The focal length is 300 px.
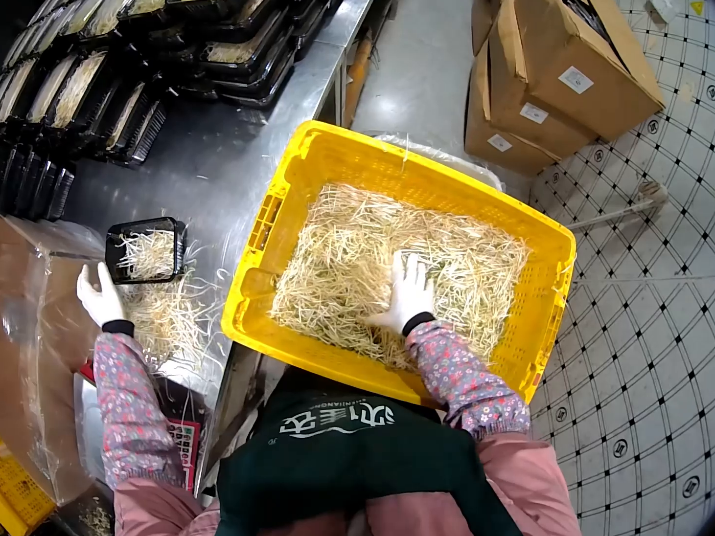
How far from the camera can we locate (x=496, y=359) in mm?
620

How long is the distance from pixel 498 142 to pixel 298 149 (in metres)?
1.135

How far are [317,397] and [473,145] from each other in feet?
4.575

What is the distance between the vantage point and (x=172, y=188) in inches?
20.89

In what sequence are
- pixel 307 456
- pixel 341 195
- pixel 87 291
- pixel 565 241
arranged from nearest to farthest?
pixel 307 456, pixel 87 291, pixel 565 241, pixel 341 195

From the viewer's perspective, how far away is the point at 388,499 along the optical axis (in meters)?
0.198

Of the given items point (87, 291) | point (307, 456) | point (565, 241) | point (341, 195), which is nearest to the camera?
point (307, 456)

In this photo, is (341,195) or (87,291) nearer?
(87,291)

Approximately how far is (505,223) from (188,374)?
71.9 centimetres

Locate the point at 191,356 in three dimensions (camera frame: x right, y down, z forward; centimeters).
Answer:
(-32.4, 18.0, 51.3)

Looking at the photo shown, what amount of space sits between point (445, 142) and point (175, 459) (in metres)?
1.612

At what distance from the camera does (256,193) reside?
0.538m

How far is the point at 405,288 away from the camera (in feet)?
1.819

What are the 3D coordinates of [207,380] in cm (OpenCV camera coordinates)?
(-29.3, 22.8, 51.8)

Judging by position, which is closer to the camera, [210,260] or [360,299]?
[210,260]

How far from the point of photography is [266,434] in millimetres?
293

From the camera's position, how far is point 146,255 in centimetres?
49.2

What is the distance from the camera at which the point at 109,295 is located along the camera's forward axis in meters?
0.362

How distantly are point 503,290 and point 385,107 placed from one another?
46.79 inches

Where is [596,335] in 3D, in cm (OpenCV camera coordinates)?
(84.9, 24.2, 79.3)

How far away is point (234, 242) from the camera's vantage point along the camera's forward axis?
53.4cm

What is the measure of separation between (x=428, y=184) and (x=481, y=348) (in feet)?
1.216
